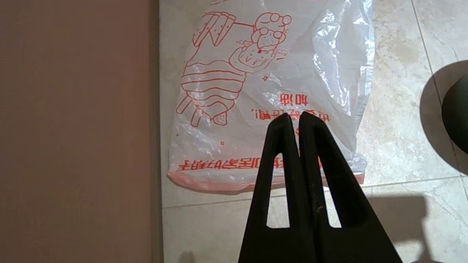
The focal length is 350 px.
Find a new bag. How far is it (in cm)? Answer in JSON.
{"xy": [270, 82], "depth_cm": 61.6}
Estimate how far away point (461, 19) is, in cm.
85.5
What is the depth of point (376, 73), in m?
0.796
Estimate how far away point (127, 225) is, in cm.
53.9
